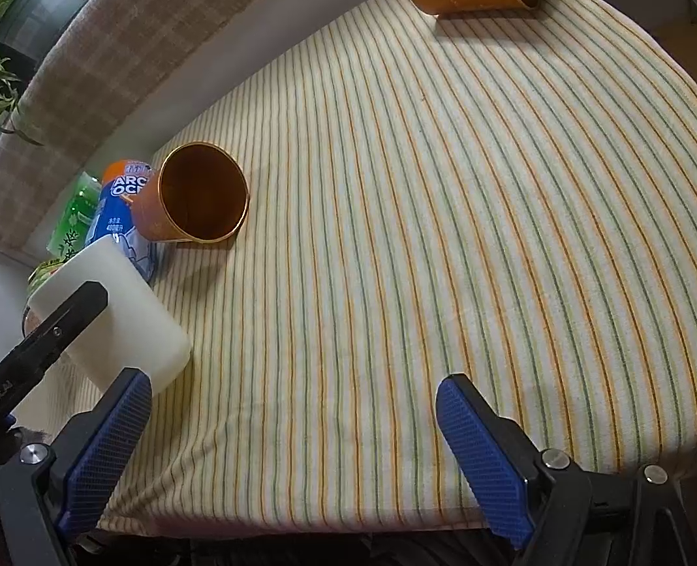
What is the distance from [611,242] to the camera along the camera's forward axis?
0.476 feet

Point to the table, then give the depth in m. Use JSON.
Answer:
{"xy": [483, 213], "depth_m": 0.185}

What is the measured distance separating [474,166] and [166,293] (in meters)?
0.25

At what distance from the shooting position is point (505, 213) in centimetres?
17.9

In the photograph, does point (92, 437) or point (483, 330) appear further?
point (483, 330)

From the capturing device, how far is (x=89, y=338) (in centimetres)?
19.6

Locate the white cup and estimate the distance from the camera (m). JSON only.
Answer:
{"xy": [121, 314], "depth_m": 0.204}

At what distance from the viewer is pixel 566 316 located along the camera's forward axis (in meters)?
0.15

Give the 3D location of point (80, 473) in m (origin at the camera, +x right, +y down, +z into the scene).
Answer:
(-0.051, 0.040, 0.060)

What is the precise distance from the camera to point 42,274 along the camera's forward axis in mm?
325

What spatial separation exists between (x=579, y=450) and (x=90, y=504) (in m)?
0.15

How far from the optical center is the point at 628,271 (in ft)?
0.45

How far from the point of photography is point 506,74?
206 millimetres

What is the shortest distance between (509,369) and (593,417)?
42 mm

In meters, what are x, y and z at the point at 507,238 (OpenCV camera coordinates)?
(0.073, -0.019, 0.174)

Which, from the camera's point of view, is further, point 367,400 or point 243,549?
point 243,549

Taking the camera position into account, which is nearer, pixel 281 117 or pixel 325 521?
pixel 325 521

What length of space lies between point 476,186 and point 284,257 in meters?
0.12

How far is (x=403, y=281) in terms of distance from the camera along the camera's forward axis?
0.645ft
